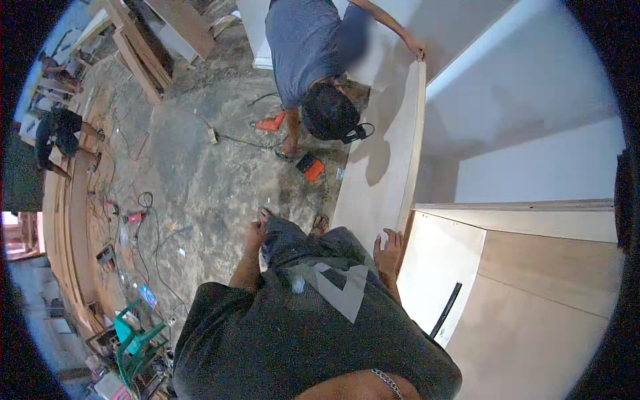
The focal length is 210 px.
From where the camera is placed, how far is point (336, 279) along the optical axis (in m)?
0.347

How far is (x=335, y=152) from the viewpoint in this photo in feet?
4.704

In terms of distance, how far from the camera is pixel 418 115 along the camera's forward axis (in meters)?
0.622

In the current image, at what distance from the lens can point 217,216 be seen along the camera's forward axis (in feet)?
4.535

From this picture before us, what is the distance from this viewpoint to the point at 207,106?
1.375 metres

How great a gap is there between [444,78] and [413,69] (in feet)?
0.594

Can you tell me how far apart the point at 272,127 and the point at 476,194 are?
1.547 m

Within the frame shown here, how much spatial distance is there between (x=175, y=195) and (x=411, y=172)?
164.0cm

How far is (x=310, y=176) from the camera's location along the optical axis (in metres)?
1.419

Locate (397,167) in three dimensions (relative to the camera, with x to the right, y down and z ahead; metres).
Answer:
(0.294, -0.125, 0.710)

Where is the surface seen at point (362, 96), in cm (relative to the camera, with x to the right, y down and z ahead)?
(35.1, -82.0, 142.6)

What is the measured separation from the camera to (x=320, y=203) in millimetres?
1434

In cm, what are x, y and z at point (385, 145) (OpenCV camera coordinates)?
(30.7, -25.7, 87.4)

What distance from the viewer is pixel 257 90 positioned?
1.410m

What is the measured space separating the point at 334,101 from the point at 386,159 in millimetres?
331

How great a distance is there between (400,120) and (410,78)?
20.0 cm

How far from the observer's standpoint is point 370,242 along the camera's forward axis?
0.758 m
